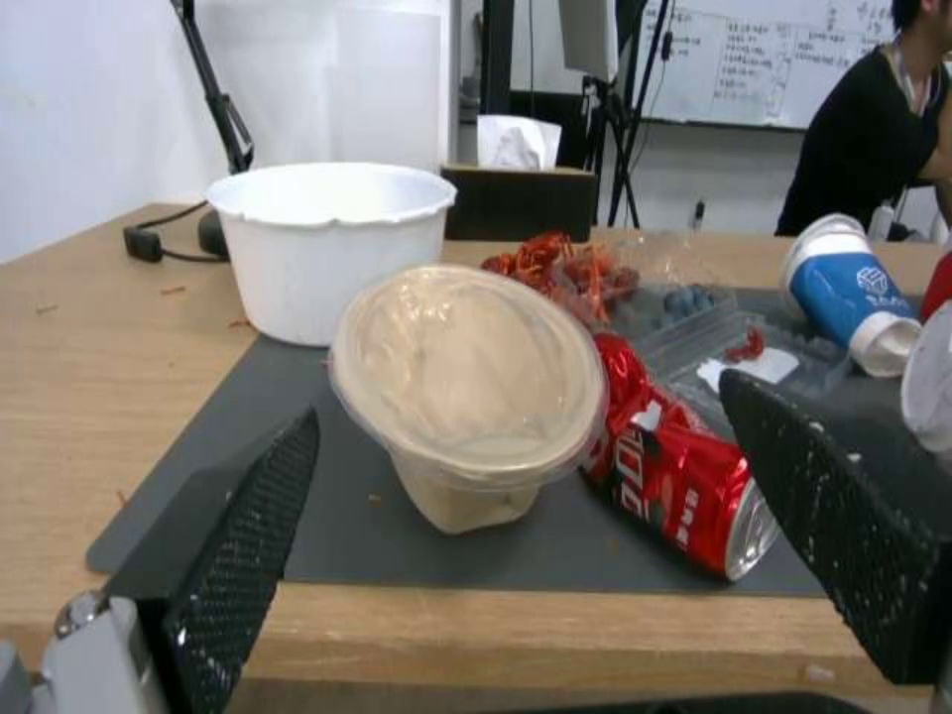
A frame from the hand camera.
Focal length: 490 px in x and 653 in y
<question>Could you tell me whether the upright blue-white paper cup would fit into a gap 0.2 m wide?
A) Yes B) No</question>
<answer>A</answer>
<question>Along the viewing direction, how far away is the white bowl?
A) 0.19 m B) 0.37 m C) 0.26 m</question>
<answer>B</answer>
